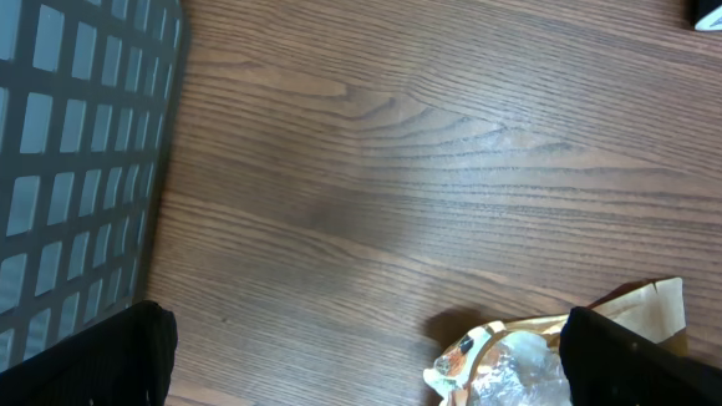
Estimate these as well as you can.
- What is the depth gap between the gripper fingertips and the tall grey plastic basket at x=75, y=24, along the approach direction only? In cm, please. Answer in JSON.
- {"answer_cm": 13.1}
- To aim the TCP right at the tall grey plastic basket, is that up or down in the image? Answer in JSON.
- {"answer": "up"}
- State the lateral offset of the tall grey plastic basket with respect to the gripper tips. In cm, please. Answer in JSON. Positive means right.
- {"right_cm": -13.5}
